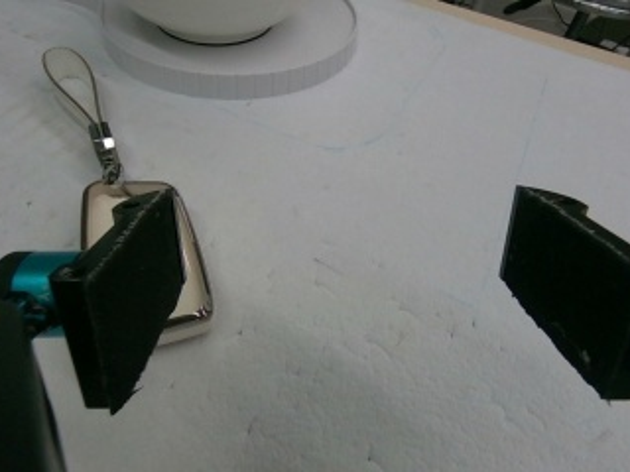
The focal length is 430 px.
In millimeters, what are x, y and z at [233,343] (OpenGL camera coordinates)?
(-28, -37, -147)

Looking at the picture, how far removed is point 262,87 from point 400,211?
0.109m

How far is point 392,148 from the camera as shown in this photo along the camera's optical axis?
0.223 meters

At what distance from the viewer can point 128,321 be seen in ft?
0.257

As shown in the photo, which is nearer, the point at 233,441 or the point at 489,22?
the point at 233,441

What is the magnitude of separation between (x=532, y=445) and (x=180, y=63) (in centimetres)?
23.8

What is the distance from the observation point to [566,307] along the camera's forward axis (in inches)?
3.40

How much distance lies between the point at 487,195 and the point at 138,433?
6.90 inches

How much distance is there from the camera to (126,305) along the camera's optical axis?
78mm

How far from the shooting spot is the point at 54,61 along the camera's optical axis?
0.247 meters

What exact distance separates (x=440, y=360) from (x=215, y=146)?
0.468 ft

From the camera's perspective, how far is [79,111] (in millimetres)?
221

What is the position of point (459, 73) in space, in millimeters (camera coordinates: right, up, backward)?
(94, 105, -278)

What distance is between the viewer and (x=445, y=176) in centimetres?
21.2

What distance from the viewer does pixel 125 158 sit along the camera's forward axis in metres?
0.201

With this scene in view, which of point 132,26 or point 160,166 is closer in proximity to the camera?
point 160,166

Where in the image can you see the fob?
(191, 282)

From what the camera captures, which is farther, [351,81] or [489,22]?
[489,22]
